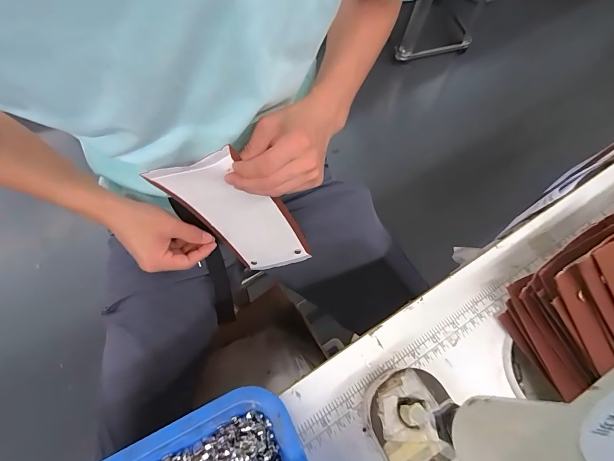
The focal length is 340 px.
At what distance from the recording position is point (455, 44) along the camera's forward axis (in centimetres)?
138.2

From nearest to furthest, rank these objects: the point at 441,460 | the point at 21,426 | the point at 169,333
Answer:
the point at 441,460, the point at 169,333, the point at 21,426

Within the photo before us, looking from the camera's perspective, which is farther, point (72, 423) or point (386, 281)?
point (72, 423)

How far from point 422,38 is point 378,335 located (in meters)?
1.532

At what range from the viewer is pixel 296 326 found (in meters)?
0.822

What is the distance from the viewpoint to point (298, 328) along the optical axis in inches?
32.28

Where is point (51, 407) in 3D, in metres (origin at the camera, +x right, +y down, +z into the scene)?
(-0.788, 0.545, 1.041)

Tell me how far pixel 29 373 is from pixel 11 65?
1.245 meters

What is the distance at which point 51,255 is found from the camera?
137.1 cm

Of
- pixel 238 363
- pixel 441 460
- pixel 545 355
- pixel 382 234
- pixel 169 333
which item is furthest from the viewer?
pixel 238 363

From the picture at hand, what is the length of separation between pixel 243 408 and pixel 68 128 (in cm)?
28.7

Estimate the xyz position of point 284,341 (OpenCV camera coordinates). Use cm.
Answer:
(-5.6, 26.8, 81.7)

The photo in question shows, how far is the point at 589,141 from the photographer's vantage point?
1574 mm

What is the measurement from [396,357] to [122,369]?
13.82 inches

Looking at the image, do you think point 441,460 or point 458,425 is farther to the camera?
point 441,460

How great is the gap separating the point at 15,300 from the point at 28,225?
326 millimetres

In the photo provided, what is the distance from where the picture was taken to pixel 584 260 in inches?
11.39

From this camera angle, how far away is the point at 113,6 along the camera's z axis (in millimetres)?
200

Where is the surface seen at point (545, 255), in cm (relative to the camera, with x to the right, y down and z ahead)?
(25.6, 2.7, 36.4)

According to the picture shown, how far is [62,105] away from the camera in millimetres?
260

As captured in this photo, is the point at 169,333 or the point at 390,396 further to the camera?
the point at 169,333

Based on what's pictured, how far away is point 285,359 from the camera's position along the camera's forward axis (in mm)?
796

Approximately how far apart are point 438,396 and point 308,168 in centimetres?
23.7
